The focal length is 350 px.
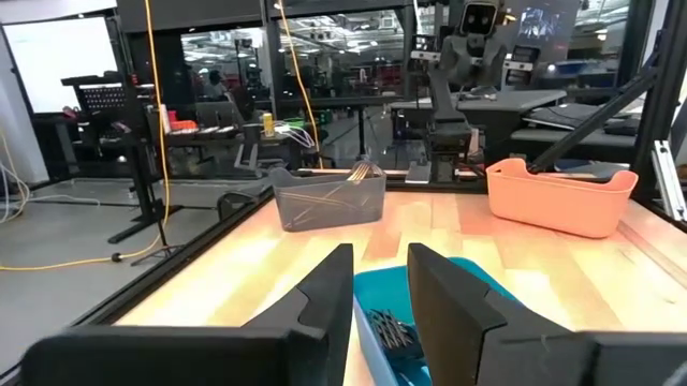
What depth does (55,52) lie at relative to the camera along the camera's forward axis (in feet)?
11.41

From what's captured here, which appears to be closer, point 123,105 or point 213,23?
point 123,105

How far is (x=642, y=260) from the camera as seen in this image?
45.1 centimetres

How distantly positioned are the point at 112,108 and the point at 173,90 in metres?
1.73

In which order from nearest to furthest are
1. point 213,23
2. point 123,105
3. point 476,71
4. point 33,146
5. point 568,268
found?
point 568,268 < point 476,71 < point 123,105 < point 213,23 < point 33,146

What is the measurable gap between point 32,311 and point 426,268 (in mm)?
2543

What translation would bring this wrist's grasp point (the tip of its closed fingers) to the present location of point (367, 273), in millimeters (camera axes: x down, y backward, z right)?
(54, -218, 10)

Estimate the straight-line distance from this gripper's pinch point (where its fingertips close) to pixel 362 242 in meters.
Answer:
0.43

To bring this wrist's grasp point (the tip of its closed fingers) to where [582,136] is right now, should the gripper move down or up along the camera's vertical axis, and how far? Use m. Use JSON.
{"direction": "up", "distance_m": 0.132}

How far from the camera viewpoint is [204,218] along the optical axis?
9.583 ft

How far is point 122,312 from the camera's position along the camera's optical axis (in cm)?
38.8

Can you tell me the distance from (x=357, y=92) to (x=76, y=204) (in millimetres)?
3100

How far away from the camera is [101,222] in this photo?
3.06 meters

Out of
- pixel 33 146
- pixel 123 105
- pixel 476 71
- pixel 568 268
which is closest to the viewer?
pixel 568 268

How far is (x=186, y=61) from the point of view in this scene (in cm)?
359.9

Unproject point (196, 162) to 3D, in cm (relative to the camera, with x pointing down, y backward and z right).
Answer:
(-37.7, -380.9, -164.4)

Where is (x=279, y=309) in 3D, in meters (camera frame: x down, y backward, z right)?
(0.021, -0.064, -0.012)

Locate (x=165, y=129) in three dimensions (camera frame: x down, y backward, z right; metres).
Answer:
(-0.435, -2.227, -1.165)

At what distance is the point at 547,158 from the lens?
671 mm

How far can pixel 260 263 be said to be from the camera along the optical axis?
49.2cm

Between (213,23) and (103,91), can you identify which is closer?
(103,91)

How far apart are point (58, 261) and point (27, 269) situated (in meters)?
0.16

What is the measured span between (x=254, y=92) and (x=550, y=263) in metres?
3.60

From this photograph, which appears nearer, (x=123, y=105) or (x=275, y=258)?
(x=275, y=258)

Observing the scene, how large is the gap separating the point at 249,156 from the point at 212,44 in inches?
52.15

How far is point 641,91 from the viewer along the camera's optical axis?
59.6 cm

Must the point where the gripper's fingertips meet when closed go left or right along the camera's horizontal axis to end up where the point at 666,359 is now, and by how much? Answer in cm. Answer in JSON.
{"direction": "right", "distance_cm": 2.2}
